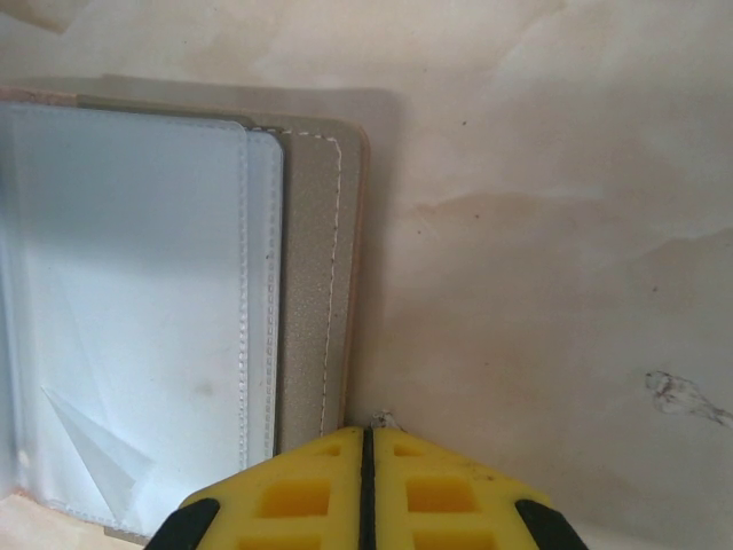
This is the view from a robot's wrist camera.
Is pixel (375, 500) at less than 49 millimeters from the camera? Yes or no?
No.
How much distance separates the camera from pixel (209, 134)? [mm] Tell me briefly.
In this image, the depth of pixel (209, 134) is roughly 80 millimeters.
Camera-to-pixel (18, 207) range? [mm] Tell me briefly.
The depth of pixel (18, 207) is 93 millimeters.
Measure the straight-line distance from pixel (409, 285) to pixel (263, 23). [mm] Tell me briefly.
Measured point to point, pixel (409, 285) and pixel (263, 23) are 54 millimeters apart.
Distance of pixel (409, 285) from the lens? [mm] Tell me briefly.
In camera coordinates, pixel (409, 285) has a depth of 83 millimeters.
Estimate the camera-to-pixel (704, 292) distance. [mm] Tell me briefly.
The distance from the camera to pixel (704, 292) is 71 millimeters.
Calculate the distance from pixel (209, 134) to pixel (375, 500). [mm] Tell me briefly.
The direct distance between pixel (209, 134) and pixel (375, 500) works out to 66 millimeters.
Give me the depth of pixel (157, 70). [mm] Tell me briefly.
In this image, the depth of pixel (157, 70) is roughly 86 millimeters.
